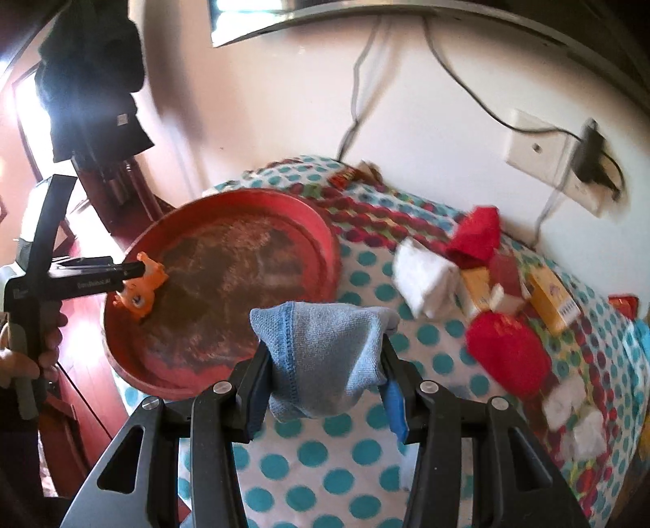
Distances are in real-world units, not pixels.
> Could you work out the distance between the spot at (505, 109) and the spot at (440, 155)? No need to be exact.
5 inches.
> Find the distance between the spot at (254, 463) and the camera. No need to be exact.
6 inches.
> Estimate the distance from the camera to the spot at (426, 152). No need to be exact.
13 inches.
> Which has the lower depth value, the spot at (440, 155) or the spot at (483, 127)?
The spot at (483, 127).
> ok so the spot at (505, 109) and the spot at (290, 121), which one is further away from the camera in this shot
The spot at (290, 121).
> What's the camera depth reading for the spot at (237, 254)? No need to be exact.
13 inches.
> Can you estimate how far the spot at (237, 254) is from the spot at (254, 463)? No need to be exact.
10 inches.
